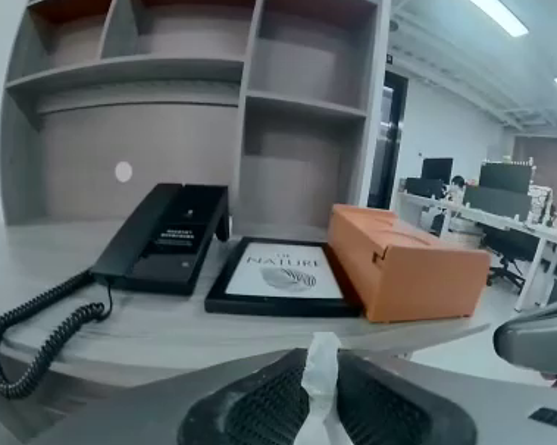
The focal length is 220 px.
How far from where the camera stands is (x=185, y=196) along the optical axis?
0.34 meters

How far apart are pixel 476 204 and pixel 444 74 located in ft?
7.94

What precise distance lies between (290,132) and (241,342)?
495 millimetres

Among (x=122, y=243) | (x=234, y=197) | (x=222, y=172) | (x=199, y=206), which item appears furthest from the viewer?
(x=222, y=172)

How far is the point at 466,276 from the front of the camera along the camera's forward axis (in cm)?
18.5

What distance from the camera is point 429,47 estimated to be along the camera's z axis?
204.9 centimetres

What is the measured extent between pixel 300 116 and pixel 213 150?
22.6 cm

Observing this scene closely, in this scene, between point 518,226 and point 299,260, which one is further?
point 518,226

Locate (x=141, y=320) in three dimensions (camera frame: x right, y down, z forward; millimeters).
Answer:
(-132, 90, 189)

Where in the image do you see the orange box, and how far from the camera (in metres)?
(407, 268), 0.185 metres

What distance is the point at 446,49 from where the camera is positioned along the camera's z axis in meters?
1.86

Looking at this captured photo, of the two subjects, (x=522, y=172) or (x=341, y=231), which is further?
(x=522, y=172)

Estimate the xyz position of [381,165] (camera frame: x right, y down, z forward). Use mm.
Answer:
(1703, -1000, 3411)

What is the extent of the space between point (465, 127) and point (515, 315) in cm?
361.5

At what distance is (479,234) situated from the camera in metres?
2.02

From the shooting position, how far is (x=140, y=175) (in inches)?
20.97

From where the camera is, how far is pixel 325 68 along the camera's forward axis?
507 millimetres

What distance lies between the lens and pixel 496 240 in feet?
5.89

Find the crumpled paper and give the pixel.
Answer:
(324,442)
